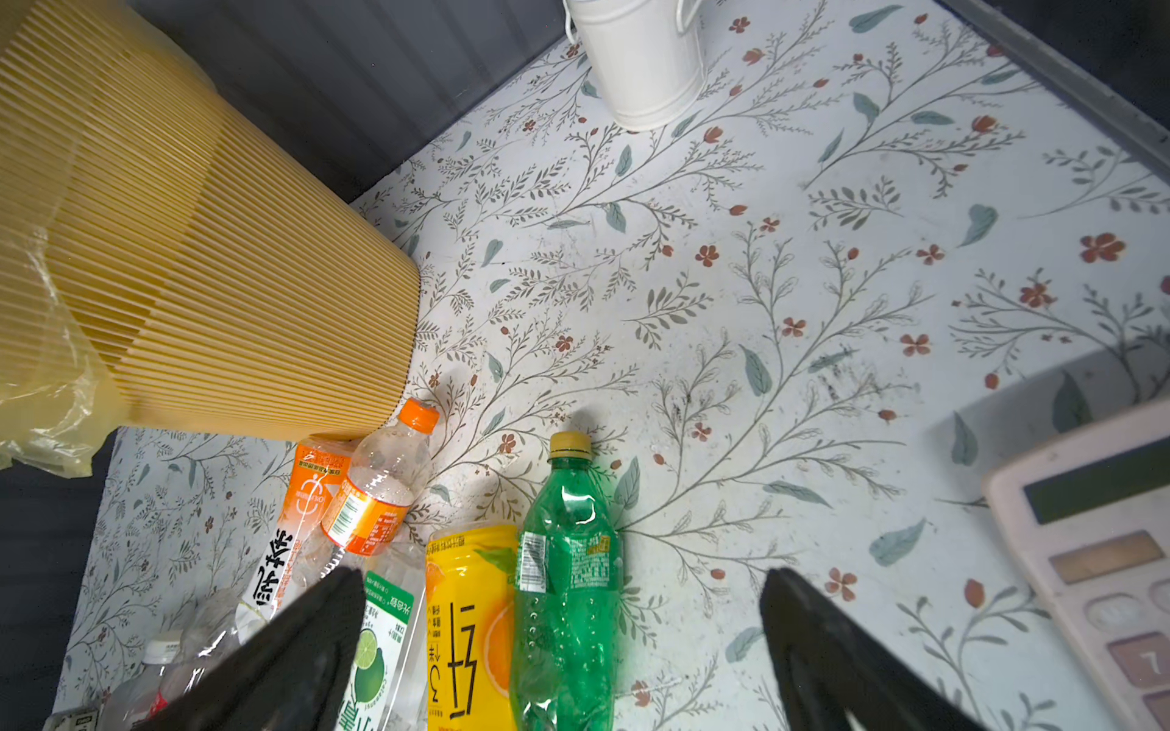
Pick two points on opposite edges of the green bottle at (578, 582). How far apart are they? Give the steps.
Real size ~ 6.3 cm
Opposite edges: (516, 579), (620, 584)
Size in pixels = sqrt((620 - 516)**2 + (584 - 579)**2) = 104 px
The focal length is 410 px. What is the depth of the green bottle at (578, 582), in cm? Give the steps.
Distance from the camera = focal length * real size / size in pixels = 410 * 6.3 / 104 = 24.8 cm
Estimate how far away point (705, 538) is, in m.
0.254
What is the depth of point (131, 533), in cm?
54.9
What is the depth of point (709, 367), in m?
0.285
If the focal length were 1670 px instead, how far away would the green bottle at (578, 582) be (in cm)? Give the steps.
Distance from the camera = focal length * real size / size in pixels = 1670 * 6.3 / 104 = 101.2 cm
